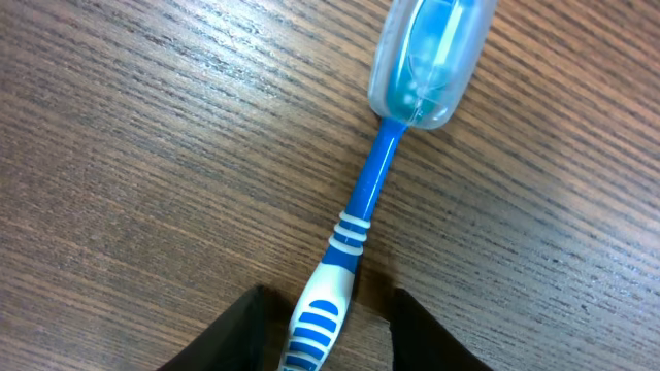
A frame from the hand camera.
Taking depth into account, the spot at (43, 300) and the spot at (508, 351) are 14cm apart.
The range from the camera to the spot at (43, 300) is 10cm.
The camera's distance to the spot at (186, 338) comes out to 10cm.
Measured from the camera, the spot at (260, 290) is 9cm away.
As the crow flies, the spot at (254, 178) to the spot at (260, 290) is 3cm.
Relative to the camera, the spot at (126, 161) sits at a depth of 9cm.
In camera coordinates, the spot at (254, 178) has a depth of 9cm.
